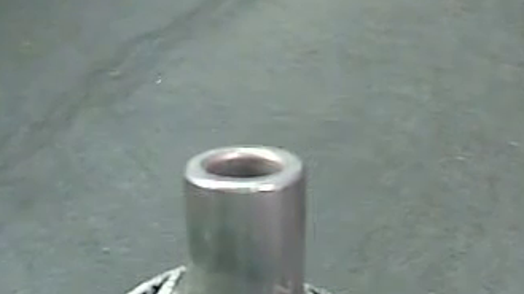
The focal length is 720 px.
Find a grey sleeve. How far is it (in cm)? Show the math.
Location: (244, 231)
Edges: (188, 268), (303, 268)
Size in the image = 303 - 188 = 115 px
Actual size ≈ 1.9 cm
Depth = focal length · actual size / size in the image = 720 · 1.9 / 115 = 11.9 cm
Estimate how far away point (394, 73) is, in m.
0.280
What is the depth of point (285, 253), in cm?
11.6
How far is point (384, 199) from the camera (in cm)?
25.3
